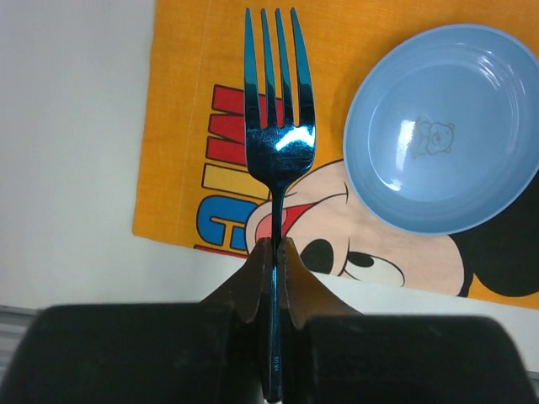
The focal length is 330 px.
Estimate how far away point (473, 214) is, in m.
0.342
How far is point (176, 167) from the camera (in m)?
0.346
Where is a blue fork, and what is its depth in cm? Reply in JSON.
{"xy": [280, 151], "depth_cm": 12.5}
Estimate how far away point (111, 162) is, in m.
0.346
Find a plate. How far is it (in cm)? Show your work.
Location: (440, 147)
Edges: (441, 27), (441, 233)
Span in the image = 233 - 27 = 206 px
Physical span ≈ 19.7 cm
Depth = focal length * physical span / span in the image = 330 * 19.7 / 206 = 31.6 cm
